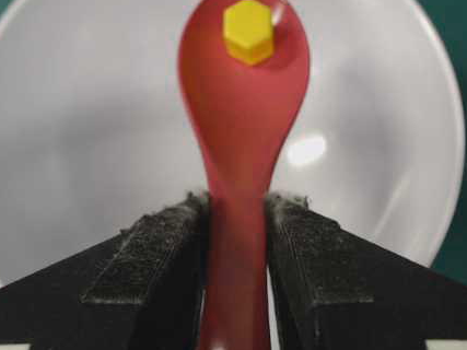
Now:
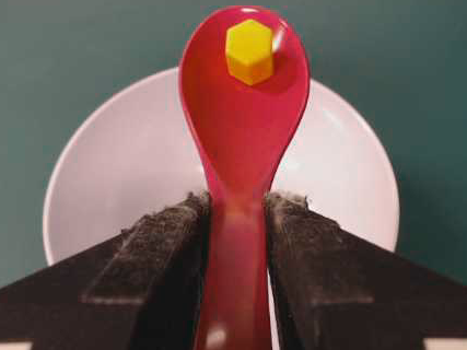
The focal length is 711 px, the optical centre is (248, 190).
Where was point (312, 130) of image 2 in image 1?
[336, 18]
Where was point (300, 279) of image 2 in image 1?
on the gripper
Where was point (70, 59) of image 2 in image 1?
out of view
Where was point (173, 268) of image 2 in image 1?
on the gripper
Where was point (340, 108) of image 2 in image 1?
out of view
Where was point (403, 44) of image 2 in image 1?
out of view
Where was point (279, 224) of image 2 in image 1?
on the gripper
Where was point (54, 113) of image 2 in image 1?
out of view
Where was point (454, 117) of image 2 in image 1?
out of view
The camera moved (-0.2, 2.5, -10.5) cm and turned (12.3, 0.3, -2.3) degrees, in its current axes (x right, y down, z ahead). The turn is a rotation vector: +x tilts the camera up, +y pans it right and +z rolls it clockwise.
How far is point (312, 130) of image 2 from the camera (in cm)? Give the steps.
Same point in image 1: (336, 18)
Lens distortion: small
Without the rotation = (336, 18) rotated by (-12.3, -0.3, 2.3) degrees = (333, 177)
Disparity in y = 177 − 130 = 47 px
Pixels from centre = 177 − 190 = -13 px
Depth = (focal length × move down − pixels from centre × move ahead) / disparity = (711 × 2.5 − (-13) × (-10.5)) / 47 = (1777.5 − 136.5) / 47 = 1641 / 47 = 34.9 cm
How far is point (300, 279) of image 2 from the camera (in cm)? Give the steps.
Same point in image 1: it moves with the camera, so can't triangulate
Estimated depth ≈ 10.4 cm
